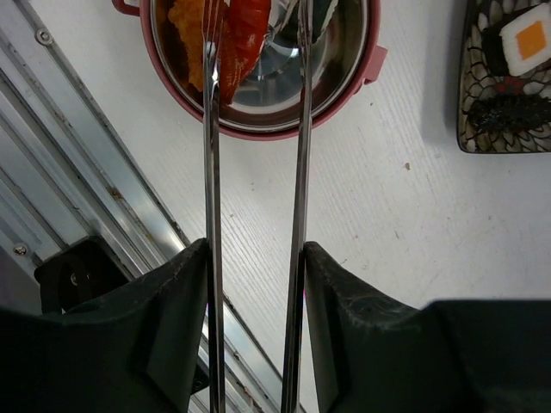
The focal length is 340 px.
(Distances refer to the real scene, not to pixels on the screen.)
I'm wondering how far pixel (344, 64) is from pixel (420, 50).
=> 9.0 cm
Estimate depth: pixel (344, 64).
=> 23.2 cm
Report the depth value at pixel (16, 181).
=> 28.5 cm
